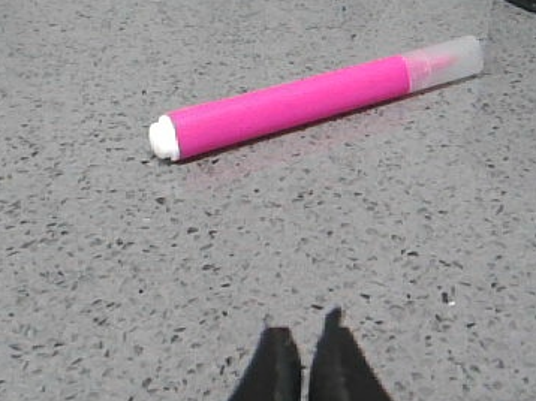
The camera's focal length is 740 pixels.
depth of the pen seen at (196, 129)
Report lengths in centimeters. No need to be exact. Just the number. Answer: 24
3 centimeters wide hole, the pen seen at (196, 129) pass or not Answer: yep
